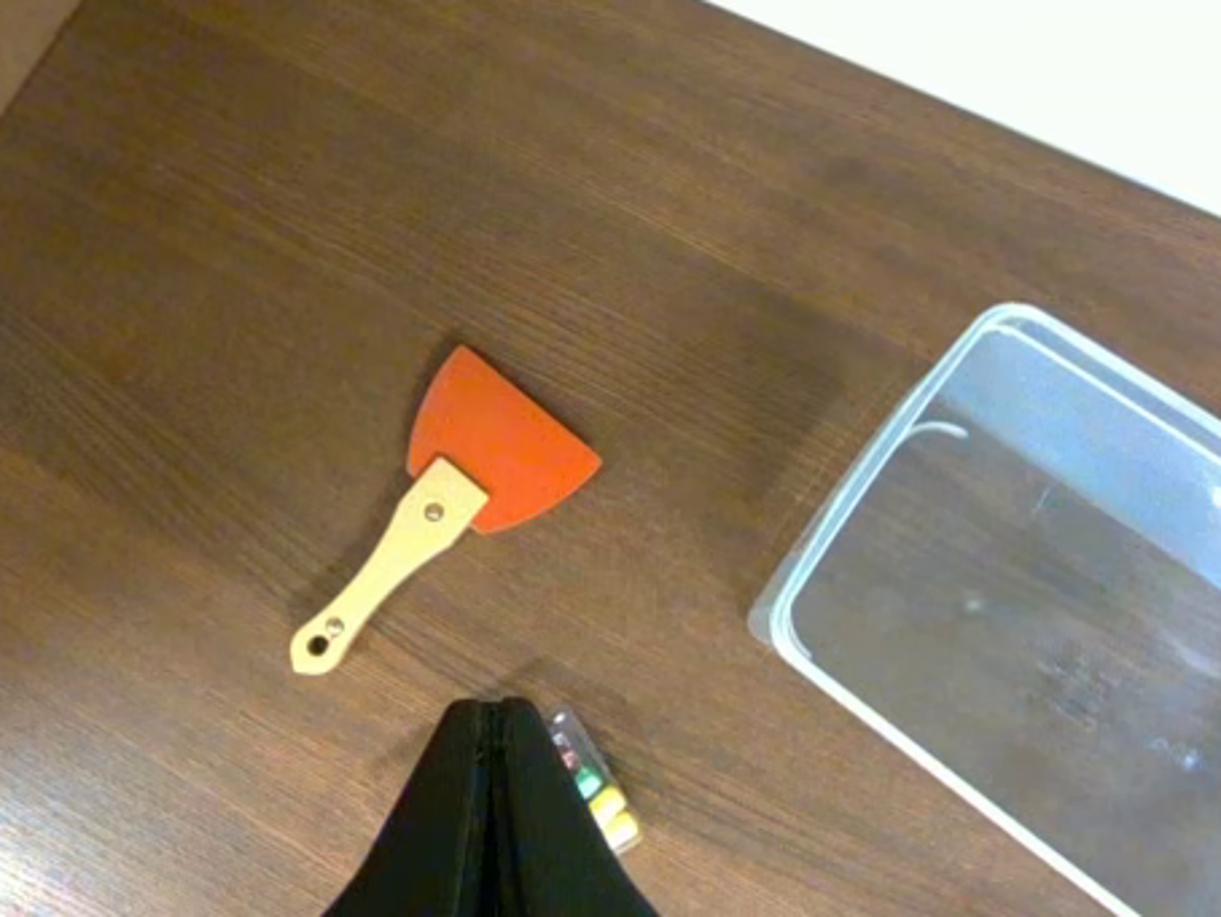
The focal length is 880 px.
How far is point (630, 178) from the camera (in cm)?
50.1
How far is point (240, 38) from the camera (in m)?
0.54
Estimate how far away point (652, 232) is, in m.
0.49
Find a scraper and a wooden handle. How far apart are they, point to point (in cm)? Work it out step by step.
Scraper: at (501, 461), depth ≈ 45.8 cm
Wooden handle: at (439, 504), depth ≈ 45.0 cm
Gap in the image plane ≈ 3.9 cm
Depth gap = 45.8 - 45.0 = 0.8 cm
Straight-line distance = √(gap in the image plane² + depth gap²) = √(3.9² + 0.8²) = 4.0 cm
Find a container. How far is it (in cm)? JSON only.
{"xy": [1063, 595], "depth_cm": 44.0}
